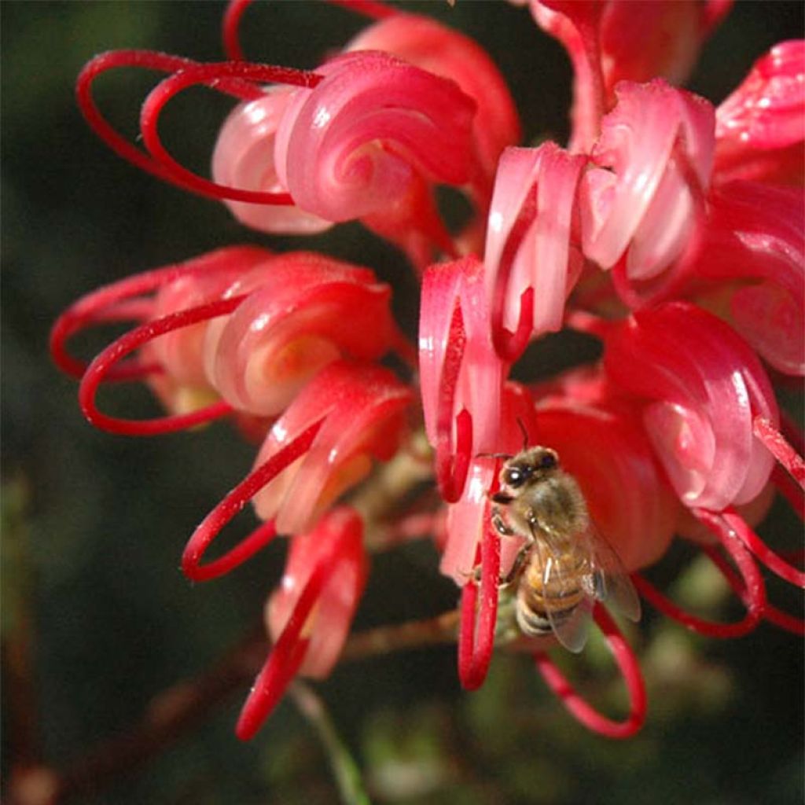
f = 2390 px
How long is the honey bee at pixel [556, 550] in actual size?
1.2 cm
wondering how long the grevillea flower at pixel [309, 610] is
1.7 cm
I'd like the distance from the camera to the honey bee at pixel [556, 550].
14.7 cm
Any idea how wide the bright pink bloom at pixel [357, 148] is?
1.0 cm
